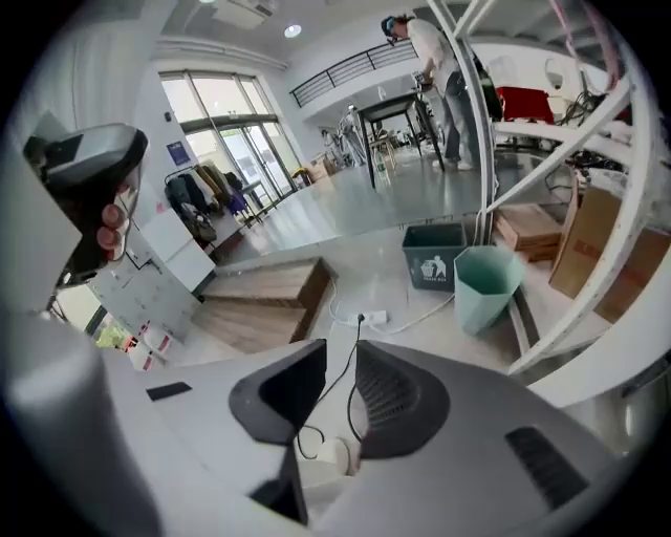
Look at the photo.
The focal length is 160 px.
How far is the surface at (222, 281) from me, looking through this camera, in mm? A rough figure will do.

1549 mm.

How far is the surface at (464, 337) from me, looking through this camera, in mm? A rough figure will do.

507 mm.

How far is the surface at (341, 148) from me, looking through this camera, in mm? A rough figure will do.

4597 mm.

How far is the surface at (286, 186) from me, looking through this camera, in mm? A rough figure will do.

4414 mm.

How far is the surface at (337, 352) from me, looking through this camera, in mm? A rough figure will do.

700 mm.

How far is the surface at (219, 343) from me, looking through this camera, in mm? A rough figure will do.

935 mm.

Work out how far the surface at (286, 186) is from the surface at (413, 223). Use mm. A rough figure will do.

4717 mm.

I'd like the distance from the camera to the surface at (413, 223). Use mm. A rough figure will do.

724 mm.

